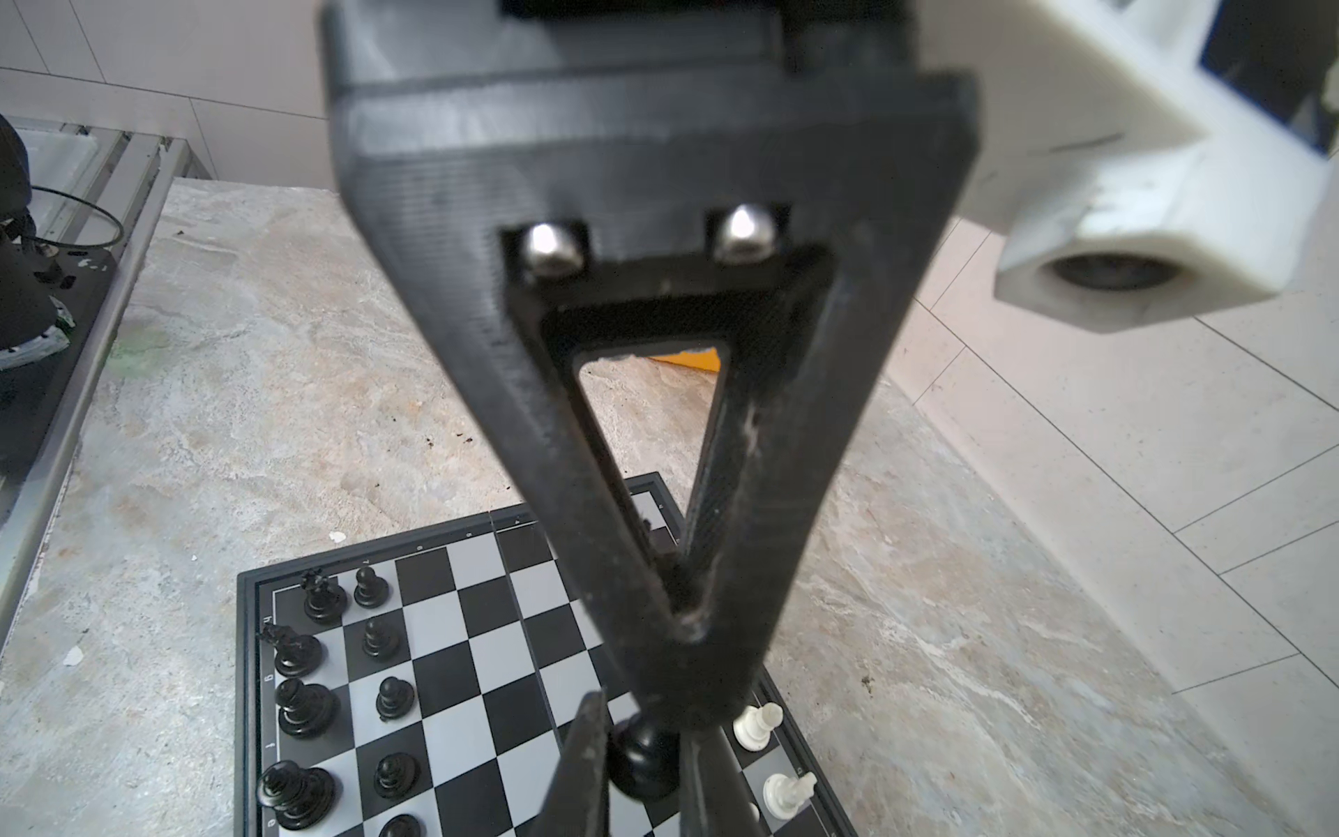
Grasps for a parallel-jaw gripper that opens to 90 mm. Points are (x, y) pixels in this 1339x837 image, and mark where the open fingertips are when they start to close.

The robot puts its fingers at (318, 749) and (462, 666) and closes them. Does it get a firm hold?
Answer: No

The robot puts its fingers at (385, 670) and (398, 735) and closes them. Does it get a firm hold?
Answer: Yes

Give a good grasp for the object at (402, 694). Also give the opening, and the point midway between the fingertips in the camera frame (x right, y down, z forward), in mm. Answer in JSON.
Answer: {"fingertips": [[353, 681], [437, 719]], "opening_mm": 43, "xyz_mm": [-117, 109, 220]}

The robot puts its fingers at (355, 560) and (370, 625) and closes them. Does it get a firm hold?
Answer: Yes

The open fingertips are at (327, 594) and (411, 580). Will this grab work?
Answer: No

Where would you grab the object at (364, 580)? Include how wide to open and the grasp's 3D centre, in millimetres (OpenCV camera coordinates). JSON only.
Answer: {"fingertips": [[365, 559], [377, 620]], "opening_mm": 35, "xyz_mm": [-144, 68, 247]}

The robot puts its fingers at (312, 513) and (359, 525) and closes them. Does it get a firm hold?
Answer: No

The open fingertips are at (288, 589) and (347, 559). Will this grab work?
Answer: No

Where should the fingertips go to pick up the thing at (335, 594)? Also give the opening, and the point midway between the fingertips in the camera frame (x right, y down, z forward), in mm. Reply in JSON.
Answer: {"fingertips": [[282, 617], [361, 585]], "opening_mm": 34, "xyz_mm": [-162, 70, 236]}

